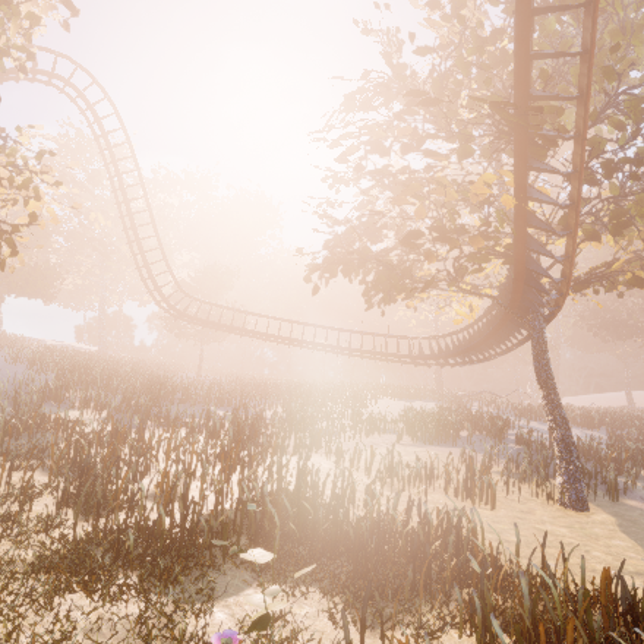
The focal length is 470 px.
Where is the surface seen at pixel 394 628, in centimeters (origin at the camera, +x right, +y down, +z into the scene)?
(116, 491, 794)

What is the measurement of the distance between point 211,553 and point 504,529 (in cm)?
794

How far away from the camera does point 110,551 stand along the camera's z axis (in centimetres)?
926

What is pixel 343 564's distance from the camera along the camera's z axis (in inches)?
384

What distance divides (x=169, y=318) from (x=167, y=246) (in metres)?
13.2

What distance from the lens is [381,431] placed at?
2627 cm

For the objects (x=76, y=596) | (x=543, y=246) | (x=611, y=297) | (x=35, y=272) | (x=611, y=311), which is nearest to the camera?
(x=76, y=596)

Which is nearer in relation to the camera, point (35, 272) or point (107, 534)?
point (107, 534)

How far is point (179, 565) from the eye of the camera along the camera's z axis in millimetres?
8953

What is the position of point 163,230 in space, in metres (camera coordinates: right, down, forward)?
(-18.49, -10.79, 53.33)

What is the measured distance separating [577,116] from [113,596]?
1366cm

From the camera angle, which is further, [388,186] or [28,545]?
[388,186]

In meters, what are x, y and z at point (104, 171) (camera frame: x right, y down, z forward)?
(-23.92, -16.63, 49.84)

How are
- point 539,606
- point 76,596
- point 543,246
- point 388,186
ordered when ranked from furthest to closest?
point 388,186 → point 543,246 → point 539,606 → point 76,596

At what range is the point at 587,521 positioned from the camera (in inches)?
564

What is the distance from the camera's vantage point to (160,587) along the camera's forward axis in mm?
8109

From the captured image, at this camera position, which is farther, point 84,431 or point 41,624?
point 84,431

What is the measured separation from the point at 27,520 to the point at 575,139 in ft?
49.7

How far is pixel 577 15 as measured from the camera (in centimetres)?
1450

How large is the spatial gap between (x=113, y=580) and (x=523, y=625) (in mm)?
6662

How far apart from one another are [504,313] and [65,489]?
52.6 feet

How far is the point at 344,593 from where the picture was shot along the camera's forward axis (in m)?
8.85

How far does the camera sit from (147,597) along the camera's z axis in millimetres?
8122
